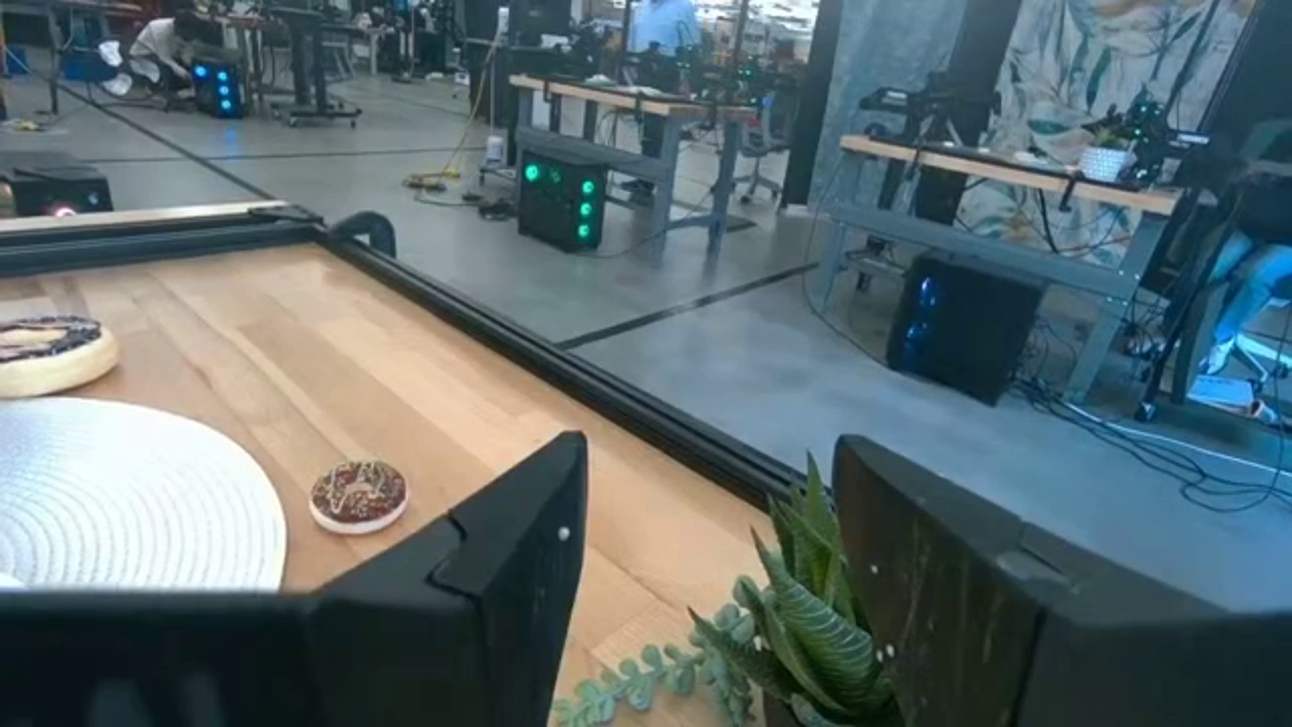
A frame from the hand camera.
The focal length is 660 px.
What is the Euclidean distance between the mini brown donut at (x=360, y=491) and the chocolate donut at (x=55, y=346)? 250 mm
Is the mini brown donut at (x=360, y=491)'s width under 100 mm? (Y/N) Y
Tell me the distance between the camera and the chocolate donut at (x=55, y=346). 418 mm
